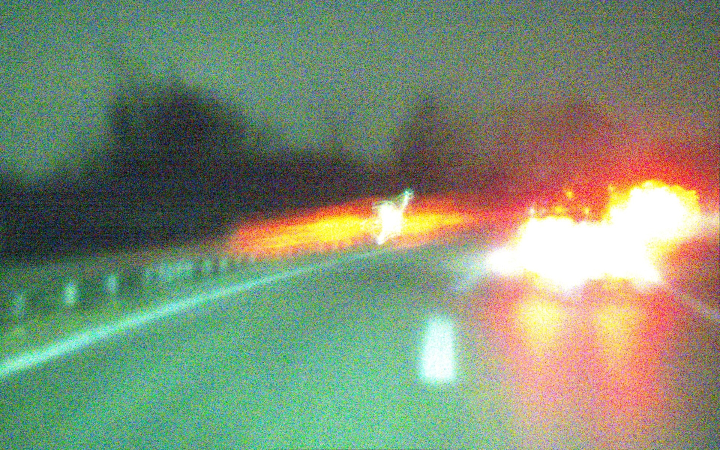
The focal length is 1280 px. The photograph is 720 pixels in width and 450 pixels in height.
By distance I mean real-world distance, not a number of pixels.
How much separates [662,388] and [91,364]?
17.5 feet

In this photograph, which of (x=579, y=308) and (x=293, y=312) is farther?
(x=579, y=308)

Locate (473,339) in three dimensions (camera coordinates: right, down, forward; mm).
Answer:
(1394, 1424, 15532)

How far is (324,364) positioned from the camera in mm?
12503

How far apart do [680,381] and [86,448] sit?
20.3 ft

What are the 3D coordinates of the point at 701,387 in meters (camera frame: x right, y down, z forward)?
(3.09, 1.49, 11.54)

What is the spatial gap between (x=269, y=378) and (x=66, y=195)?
34614 mm

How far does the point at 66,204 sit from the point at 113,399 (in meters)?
36.4

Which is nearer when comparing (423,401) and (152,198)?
(423,401)

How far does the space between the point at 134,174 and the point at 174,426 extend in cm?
2944

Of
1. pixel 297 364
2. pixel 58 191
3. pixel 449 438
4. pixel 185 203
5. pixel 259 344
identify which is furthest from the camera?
pixel 58 191

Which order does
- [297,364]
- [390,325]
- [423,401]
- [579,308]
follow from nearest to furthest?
[423,401] → [297,364] → [390,325] → [579,308]

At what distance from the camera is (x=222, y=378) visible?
11395mm

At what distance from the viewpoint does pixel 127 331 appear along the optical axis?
50.1 feet

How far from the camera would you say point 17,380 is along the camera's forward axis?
1125cm

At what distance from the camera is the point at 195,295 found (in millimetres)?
20560

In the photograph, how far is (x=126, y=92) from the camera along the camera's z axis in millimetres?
53853

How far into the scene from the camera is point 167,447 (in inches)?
321

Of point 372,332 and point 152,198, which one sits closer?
point 372,332

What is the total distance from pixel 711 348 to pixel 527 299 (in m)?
6.00

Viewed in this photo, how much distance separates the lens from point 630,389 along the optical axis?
11.4 metres

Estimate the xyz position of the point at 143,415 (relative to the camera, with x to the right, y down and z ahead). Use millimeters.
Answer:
(-1555, 1405, 9322)

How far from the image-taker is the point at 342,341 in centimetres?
1455
